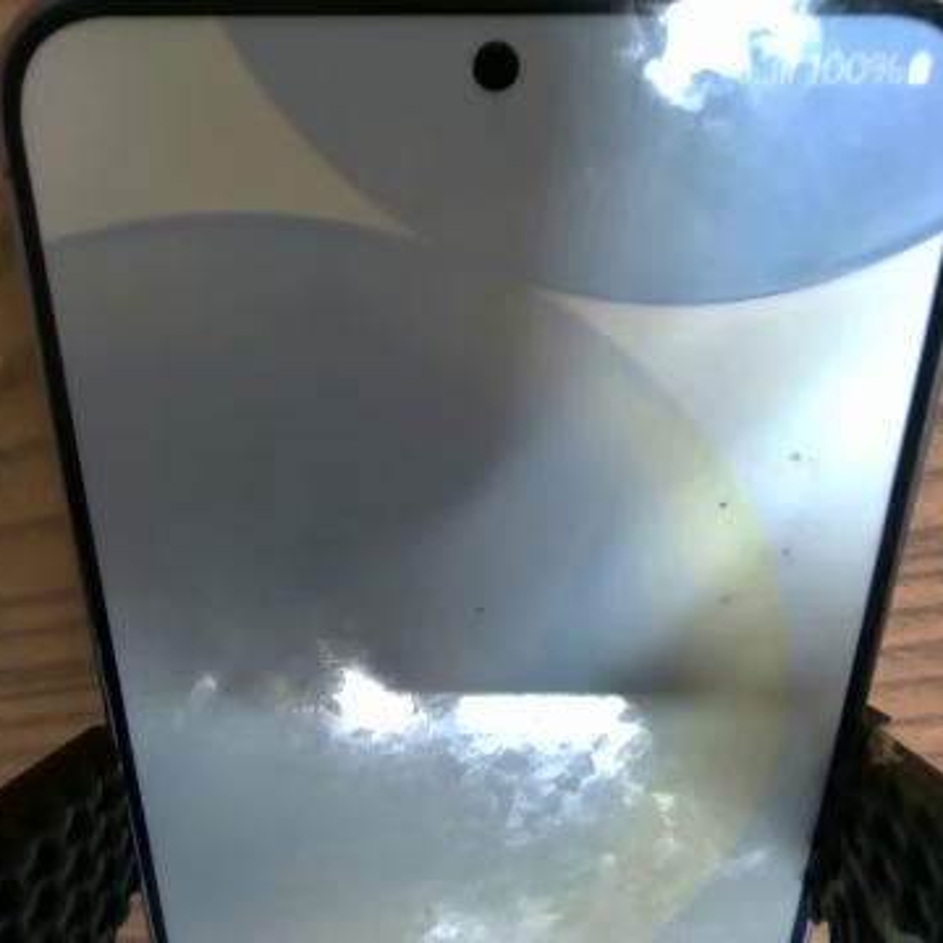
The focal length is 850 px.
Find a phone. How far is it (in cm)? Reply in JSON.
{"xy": [499, 265], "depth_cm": 6.5}
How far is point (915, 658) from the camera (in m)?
0.135
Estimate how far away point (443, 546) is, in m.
0.074
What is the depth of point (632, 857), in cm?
8.8
